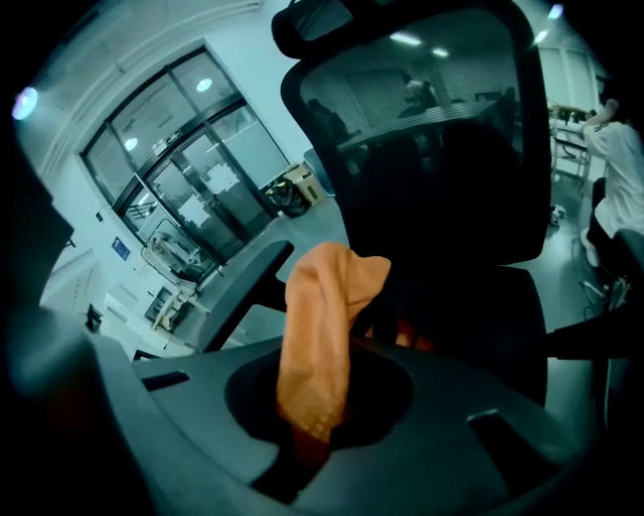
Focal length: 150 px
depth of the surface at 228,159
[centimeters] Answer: 233.3 centimeters
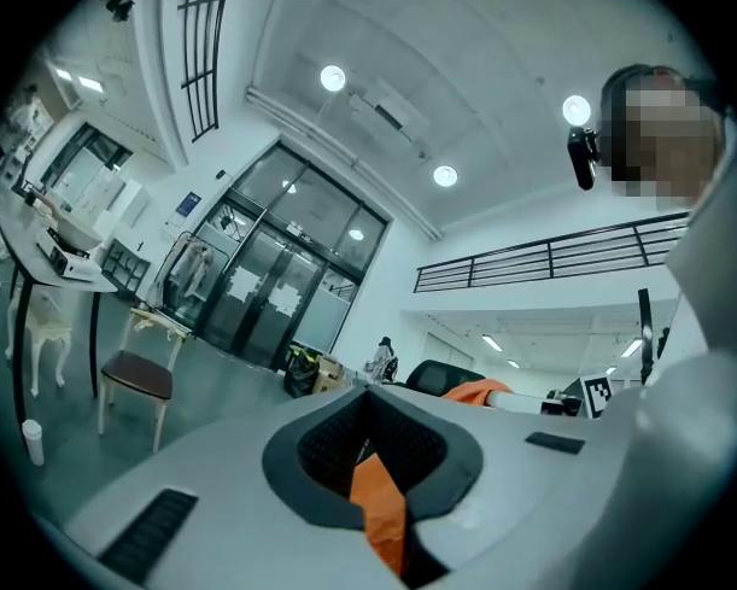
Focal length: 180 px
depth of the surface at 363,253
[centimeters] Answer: 432.2 centimeters
